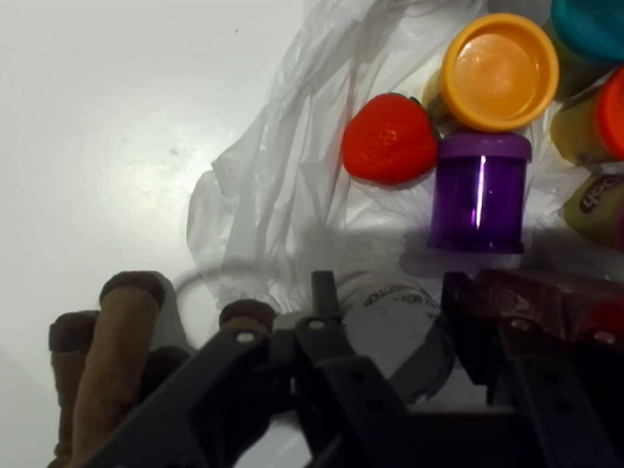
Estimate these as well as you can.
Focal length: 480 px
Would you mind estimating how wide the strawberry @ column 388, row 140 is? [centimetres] 4.5
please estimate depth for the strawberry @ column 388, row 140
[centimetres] 22.3
